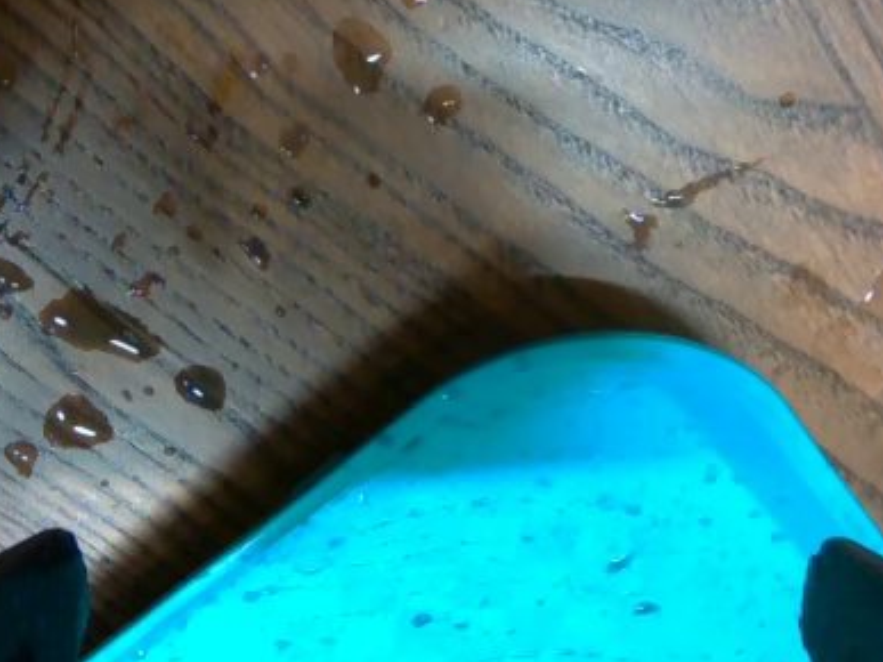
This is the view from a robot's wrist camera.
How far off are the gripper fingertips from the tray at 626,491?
7.1 cm
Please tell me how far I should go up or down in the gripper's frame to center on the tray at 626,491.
down 3.0 cm
